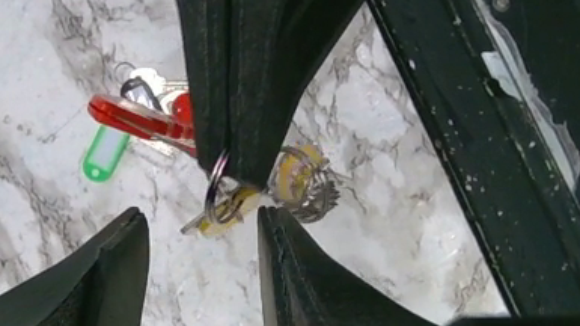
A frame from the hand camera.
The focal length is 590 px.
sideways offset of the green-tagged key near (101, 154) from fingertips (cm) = 8.3 to the left
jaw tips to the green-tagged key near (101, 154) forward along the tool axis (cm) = 18.3
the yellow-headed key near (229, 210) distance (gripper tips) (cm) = 0.9
